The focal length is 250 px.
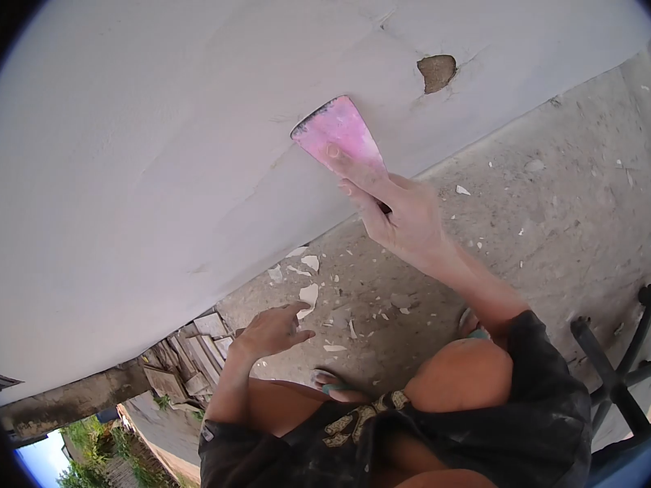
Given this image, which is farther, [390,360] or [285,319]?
[390,360]

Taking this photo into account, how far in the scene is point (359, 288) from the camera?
1.907 feet

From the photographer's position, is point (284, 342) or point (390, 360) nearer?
point (284, 342)

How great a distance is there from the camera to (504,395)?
0.510 feet

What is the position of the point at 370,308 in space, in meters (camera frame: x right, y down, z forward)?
(0.106, 0.154, 0.575)

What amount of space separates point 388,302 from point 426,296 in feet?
0.298

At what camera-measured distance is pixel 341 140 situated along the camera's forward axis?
0.563ft

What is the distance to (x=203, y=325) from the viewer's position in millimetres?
860

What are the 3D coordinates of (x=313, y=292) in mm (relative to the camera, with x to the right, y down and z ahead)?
(-31, 124, 632)

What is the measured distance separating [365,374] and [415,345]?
16.5cm

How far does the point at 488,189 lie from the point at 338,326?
0.485 metres

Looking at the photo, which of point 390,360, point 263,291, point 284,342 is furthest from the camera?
point 263,291

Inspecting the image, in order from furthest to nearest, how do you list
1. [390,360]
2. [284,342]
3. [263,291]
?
1. [263,291]
2. [390,360]
3. [284,342]

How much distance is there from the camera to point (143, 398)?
139.4 cm

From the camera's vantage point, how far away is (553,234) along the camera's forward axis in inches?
14.65

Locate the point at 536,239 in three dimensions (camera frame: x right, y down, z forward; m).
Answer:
(0.451, -0.011, 0.395)

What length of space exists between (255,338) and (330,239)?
323 millimetres

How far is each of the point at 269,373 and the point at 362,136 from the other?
824 millimetres

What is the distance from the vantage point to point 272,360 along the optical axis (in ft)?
2.438

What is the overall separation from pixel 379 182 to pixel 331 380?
24.62 inches

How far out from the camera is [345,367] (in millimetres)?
630

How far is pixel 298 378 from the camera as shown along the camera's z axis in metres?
0.702
